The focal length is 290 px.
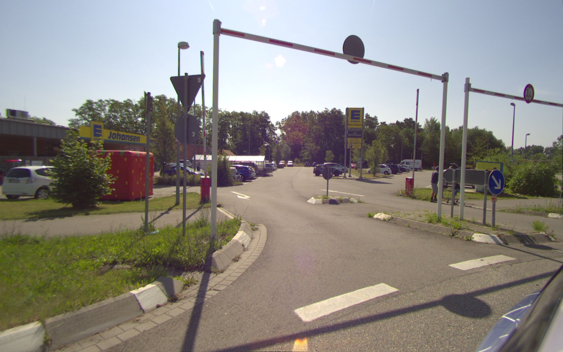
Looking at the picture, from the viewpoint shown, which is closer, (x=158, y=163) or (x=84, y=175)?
(x=84, y=175)

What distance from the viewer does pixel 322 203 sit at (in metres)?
12.6

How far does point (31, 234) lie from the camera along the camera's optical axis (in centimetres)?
610

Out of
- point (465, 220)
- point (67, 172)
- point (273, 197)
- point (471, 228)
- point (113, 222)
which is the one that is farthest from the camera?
point (273, 197)

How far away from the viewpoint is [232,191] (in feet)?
61.3

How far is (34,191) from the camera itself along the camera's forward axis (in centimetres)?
1270

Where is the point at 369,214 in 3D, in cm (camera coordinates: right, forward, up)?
(295, 934, -129)

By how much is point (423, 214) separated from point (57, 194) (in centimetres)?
1158

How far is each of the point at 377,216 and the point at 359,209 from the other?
66.4 inches

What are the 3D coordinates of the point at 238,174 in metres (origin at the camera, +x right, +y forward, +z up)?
(-3.74, 27.99, -0.16)

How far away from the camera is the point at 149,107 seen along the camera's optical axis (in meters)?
6.02

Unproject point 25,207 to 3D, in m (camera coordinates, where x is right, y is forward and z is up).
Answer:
(-8.72, 10.07, -1.15)

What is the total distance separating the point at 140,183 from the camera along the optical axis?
13.8 metres

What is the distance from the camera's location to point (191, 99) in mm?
5941

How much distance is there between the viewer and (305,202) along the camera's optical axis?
12.6 m

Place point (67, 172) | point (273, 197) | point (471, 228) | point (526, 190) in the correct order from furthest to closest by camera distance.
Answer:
1. point (526, 190)
2. point (273, 197)
3. point (67, 172)
4. point (471, 228)

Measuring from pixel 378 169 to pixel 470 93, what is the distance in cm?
3261

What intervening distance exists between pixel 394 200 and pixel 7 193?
57.8ft

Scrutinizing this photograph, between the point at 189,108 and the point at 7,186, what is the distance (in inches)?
482

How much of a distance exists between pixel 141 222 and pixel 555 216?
1394 centimetres

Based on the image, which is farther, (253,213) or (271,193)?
(271,193)

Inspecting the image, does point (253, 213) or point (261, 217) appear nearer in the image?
point (261, 217)

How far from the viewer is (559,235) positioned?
22.6 ft
